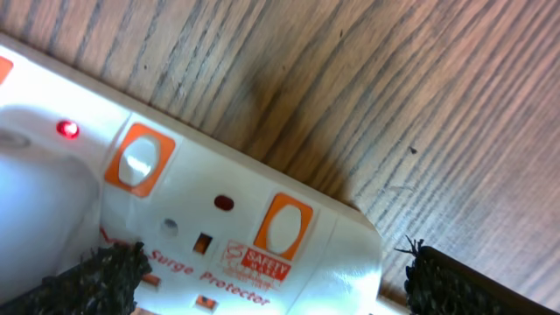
Someone behind the camera has a finger on the orange switch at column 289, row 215. Should I tell them to slide it right or left to reach the red light?
a) right
b) left
Answer: b
Printed on a clear overhead transparency and flipped over, which side of the orange switch would the red light show up on, right or left?
a) left
b) right
Answer: b
